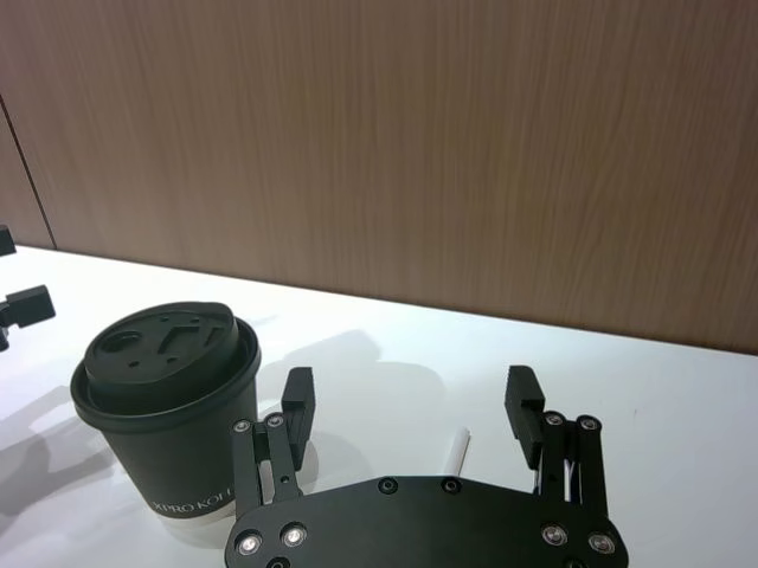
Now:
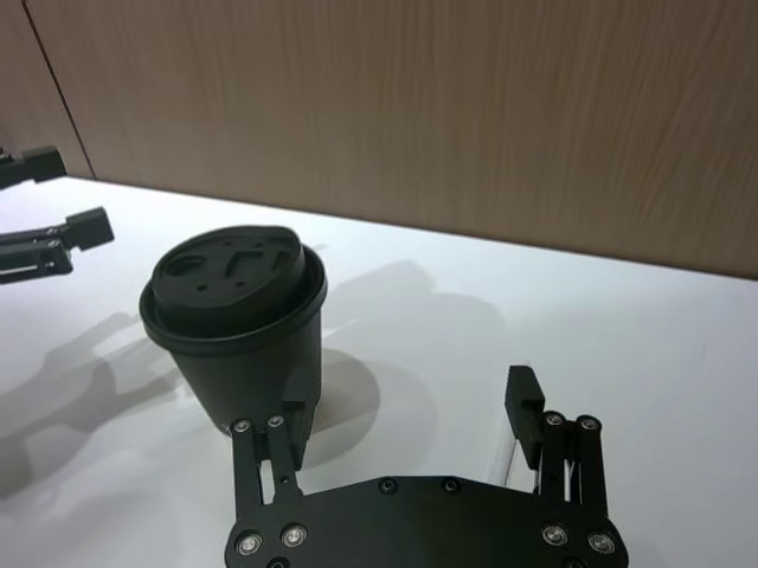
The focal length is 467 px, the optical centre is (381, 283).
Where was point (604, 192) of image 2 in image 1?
[538, 263]
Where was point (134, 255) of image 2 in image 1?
[87, 325]
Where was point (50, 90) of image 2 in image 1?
[16, 165]
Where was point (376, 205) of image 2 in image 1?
[329, 275]
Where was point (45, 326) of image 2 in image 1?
out of view
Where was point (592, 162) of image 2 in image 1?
[525, 236]
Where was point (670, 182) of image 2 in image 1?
[596, 255]
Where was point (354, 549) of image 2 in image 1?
on the gripper
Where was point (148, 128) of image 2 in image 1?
[110, 201]
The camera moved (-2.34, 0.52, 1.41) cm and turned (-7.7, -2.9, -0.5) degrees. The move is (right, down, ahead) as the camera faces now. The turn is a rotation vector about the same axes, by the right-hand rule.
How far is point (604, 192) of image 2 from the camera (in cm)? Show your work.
Match in image 1: (538, 263)
Lens distortion: small
Without the rotation = (538, 263) rotated by (7.7, 2.9, 0.5) degrees = (568, 200)
Shift in x = 568 - 604 = -36 px
Pixels from centre = 568 - 381 = 187 px
Depth = (focal length * move right - pixels from centre * move ahead) / shift = (467 * (-2.34) - 187 * 1.41) / (-36) = (-1092.78 - 263.67) / (-36) = -1356.45 / (-36) = 37.7 cm
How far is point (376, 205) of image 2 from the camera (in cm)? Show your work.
Match in image 1: (329, 275)
Lens distortion: small
Without the rotation = (329, 275) rotated by (7.7, 2.9, 0.5) degrees = (353, 211)
Shift in x = 353 - 376 = -23 px
Pixels from centre = 353 - 381 = -28 px
Depth = (focal length * move right - pixels from centre * move ahead) / shift = (467 * (-2.34) - (-28) * 1.41) / (-23) = (-1092.78 - (-39.48)) / (-23) = -1053.3 / (-23) = 45.8 cm
